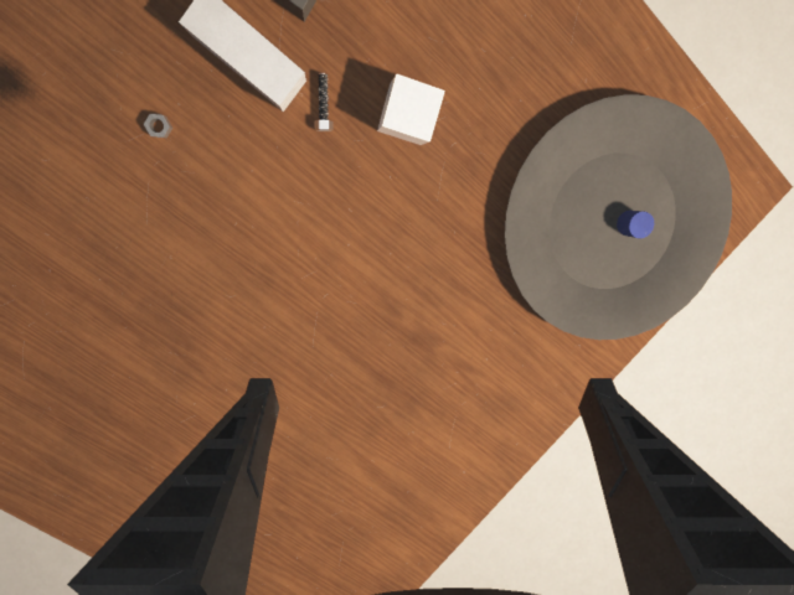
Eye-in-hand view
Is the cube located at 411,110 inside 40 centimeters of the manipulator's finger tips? Yes.
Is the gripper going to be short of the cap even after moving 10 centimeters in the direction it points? Yes.
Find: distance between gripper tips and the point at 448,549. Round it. 42 centimeters.
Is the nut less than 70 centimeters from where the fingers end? Yes.
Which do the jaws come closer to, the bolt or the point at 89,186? The bolt.
